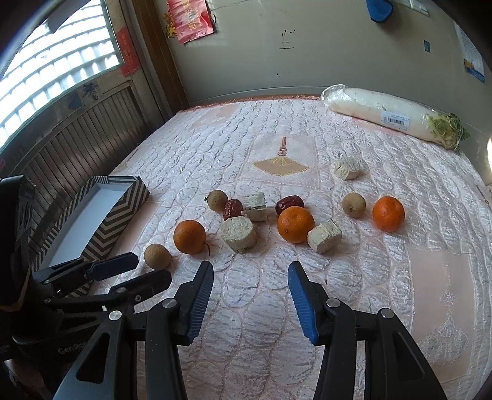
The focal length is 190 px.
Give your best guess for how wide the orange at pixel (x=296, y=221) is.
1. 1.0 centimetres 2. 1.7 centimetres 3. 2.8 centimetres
3
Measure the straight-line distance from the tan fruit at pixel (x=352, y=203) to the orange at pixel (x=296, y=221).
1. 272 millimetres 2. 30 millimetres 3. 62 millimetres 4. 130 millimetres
3
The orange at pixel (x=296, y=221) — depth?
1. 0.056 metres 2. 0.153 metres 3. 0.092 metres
2
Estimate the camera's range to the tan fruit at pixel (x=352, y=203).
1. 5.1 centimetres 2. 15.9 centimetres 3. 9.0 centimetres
2
